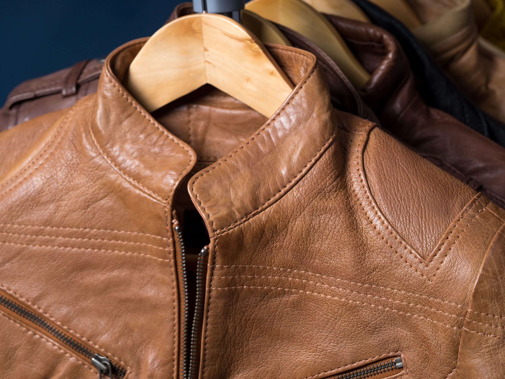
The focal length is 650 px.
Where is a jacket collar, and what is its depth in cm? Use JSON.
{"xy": [237, 167], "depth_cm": 40.4}
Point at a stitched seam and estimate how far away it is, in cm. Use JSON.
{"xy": [337, 280], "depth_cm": 41.4}
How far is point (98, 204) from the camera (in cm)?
43.4
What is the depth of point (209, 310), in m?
0.416
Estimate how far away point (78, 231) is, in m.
0.439
